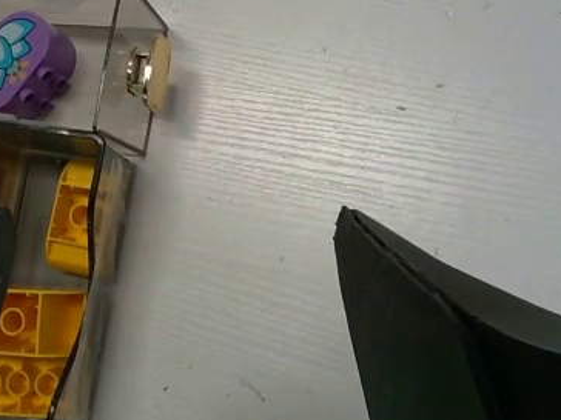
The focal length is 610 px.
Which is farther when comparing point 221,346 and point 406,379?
point 221,346

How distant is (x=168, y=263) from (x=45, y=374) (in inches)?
3.29

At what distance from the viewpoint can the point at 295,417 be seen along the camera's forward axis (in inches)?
12.15

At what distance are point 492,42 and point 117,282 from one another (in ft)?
0.765

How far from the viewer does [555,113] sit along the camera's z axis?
1.005 feet

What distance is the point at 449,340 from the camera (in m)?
0.090

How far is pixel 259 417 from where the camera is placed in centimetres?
31.1

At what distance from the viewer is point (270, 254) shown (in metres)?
0.319

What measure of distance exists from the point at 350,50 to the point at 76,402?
228mm

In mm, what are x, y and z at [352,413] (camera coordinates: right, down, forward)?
(33, 97, 305)

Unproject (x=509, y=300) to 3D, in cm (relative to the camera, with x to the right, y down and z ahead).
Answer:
(3.4, 1.3, 9.7)

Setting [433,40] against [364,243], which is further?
[433,40]

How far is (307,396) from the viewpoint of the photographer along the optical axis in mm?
309

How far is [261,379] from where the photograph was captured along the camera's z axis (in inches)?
12.33

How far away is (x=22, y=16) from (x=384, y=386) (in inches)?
11.59

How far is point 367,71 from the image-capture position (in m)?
0.321
